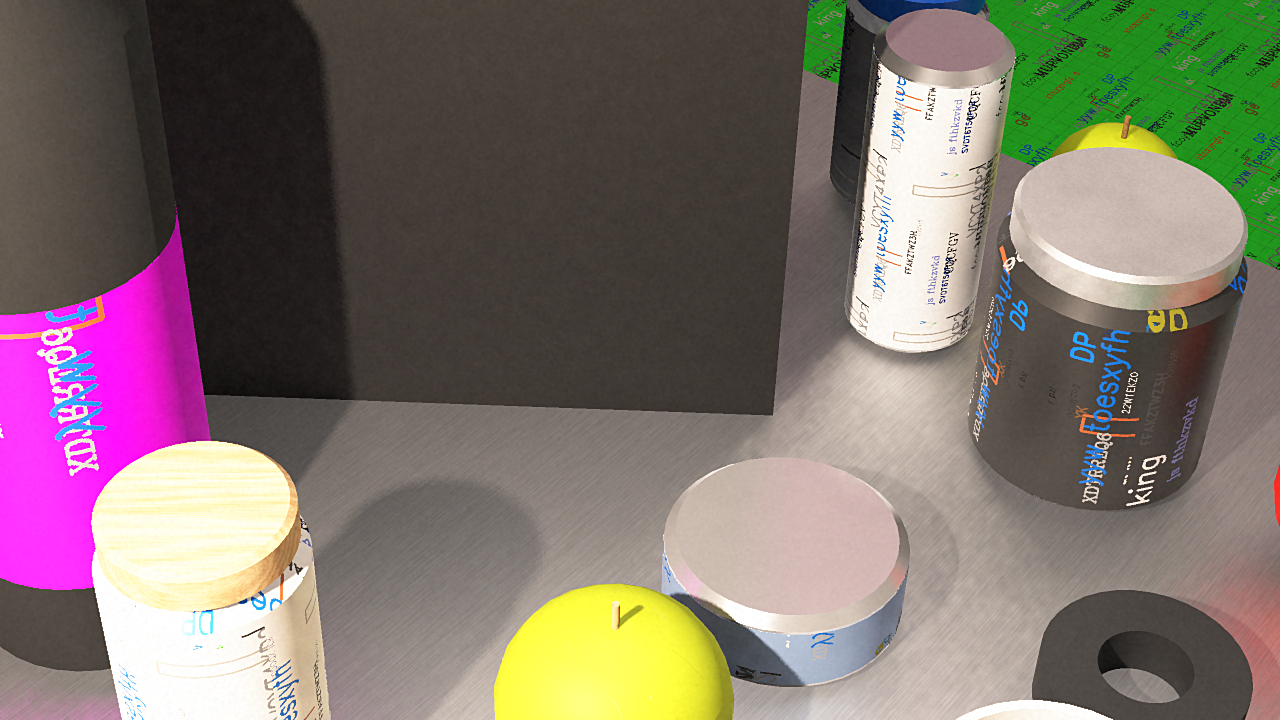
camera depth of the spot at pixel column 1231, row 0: 243.9 cm
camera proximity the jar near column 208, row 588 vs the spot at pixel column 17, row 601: The jar near column 208, row 588
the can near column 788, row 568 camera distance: 69.9 cm
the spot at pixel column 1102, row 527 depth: 76.8 cm
